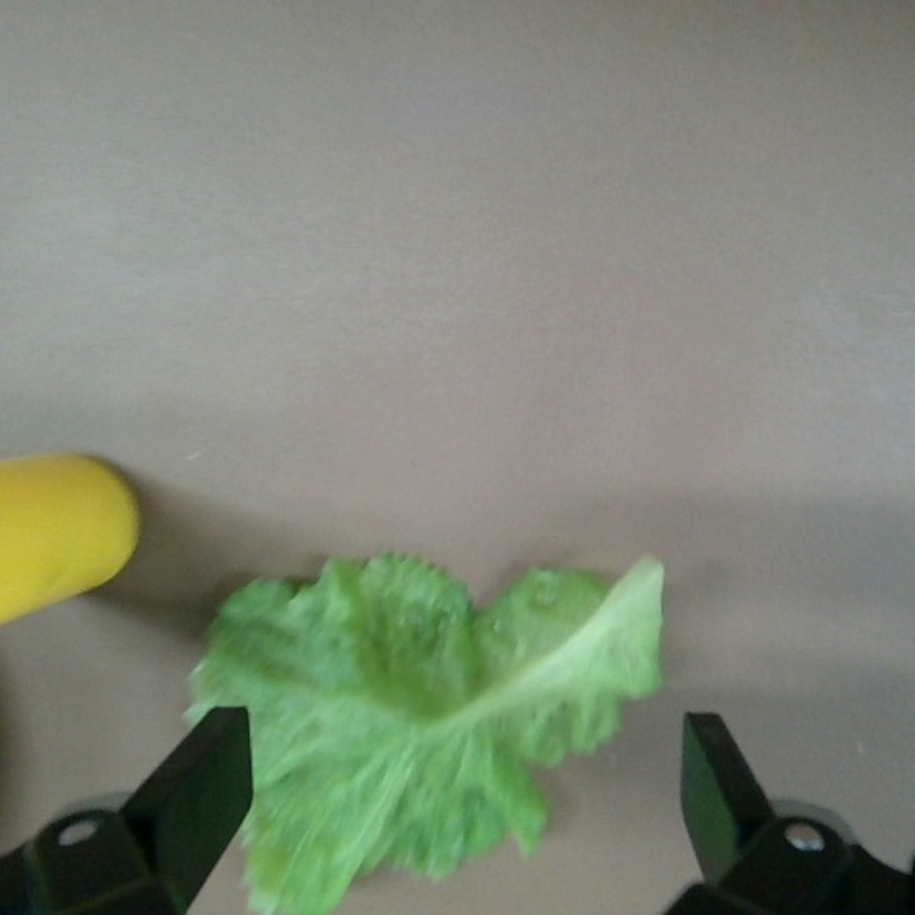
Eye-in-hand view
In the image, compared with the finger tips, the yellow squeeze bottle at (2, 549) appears higher.
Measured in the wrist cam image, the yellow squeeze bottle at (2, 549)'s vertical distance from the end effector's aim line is 0.03 metres up.
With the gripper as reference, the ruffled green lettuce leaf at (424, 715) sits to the left.
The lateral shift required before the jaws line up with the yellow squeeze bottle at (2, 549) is 0.12 metres left.
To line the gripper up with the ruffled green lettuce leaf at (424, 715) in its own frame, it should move 0.02 metres left and 0.03 metres down.
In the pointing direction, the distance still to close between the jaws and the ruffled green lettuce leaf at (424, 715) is 0.07 metres.
